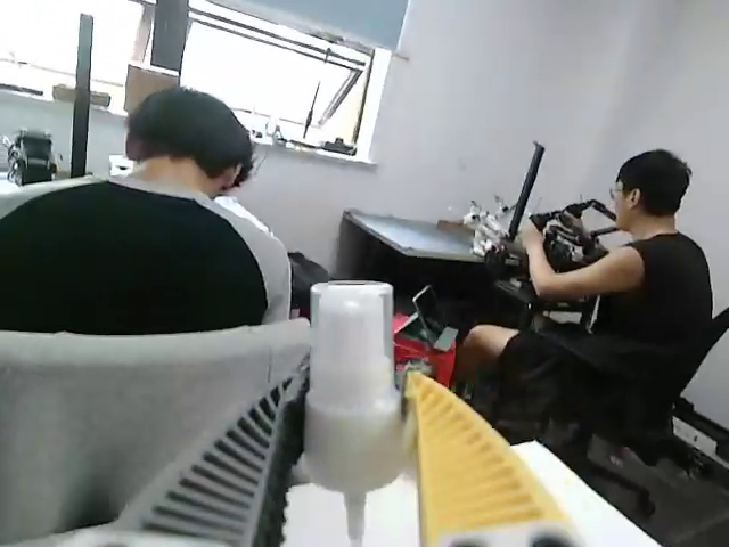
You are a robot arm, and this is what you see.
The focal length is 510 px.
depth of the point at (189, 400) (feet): 1.6
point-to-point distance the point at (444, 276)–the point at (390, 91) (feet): 3.0
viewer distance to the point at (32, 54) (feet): 6.0
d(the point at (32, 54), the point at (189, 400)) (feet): 6.2
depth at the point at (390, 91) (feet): 7.9
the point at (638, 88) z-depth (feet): 8.7
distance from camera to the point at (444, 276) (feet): 7.7
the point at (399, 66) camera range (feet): 7.8
